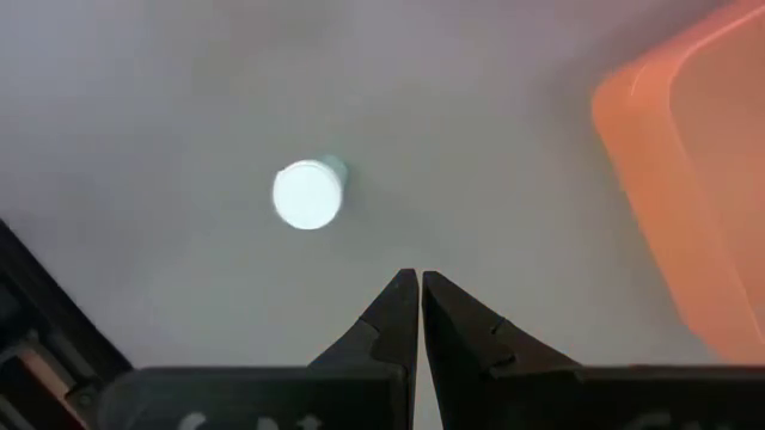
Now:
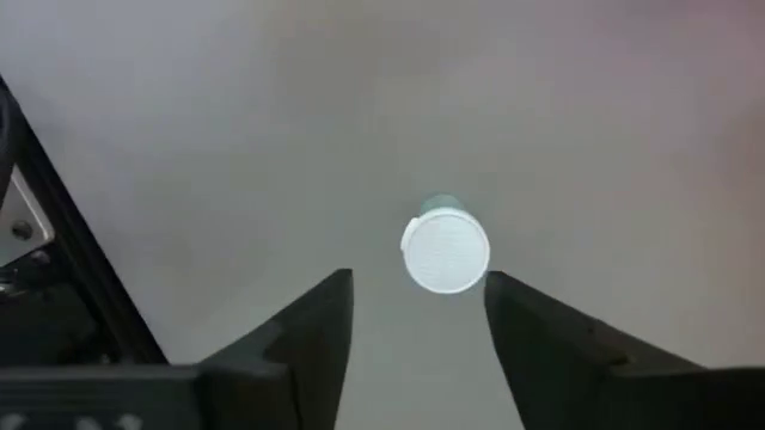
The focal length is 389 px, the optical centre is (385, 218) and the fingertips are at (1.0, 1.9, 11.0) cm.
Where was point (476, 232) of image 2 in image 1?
[330, 178]
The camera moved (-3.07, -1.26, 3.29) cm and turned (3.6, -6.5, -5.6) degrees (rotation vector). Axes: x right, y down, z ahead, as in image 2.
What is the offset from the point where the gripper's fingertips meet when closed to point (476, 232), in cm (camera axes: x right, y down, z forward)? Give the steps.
Match in image 1: (330, 178)
Lens distortion: small
With the camera's turn undone = (330, 178) rotated by (-3.6, 6.5, 5.6) degrees = (377, 200)
Disparity in x = 377 - 476 = -99 px
Pixels from centre = 377 - 385 = -8 px
Depth = (focal length * move right - pixels from centre * move ahead) / disparity = (389 * (-3.07) - (-8) * 3.29) / (-99) = (-1194.23 - (-26.32)) / (-99) = -1167.91 / (-99) = 11.8 cm
Right of the camera = (x - centre x) * depth / focal length = (476 - 385) * 11.8 / 389 = 2.8 cm
Down from the camera = (y - centre y) * depth / focal length = (232 - 218) * 11.8 / 389 = 0.4 cm
From the fingertips = (right, down, depth) - fingertips = (2.8, 0.4, 11.8) - (1.0, 1.9, 11.0) = (1.8, -1.5, 0.8) cm
Would the fingertips close on that exact spot? maybe
